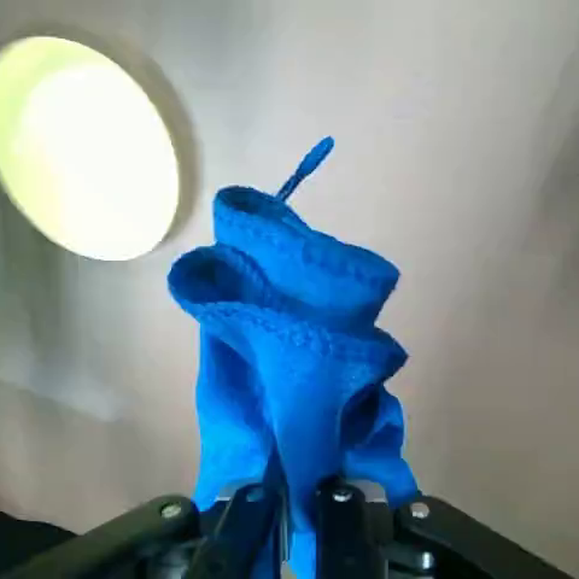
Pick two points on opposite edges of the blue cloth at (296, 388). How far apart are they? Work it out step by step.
Real size ≈ 9.2 cm
Edges: (273, 197), (315, 546)
Size in pixels = sqrt((315 - 273)^2 + (546 - 197)^2) = 352 px
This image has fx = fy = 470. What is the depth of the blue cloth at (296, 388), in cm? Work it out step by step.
Distance = focal length * real size / size in pixels = 470 * 9.2 / 352 = 12.3 cm
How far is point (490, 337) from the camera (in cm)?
39.2
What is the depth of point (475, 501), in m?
0.480
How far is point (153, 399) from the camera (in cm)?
53.4
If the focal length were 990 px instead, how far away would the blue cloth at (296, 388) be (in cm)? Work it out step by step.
Distance = focal length * real size / size in pixels = 990 * 9.2 / 352 = 25.9 cm
